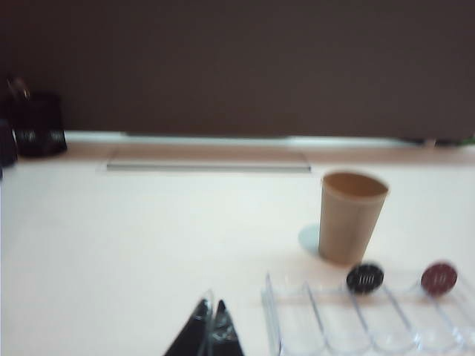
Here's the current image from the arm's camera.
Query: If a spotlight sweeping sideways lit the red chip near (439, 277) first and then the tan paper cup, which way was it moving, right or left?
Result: Left.
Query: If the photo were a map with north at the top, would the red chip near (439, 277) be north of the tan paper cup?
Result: No.
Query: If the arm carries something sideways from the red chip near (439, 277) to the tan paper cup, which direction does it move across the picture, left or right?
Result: Left.
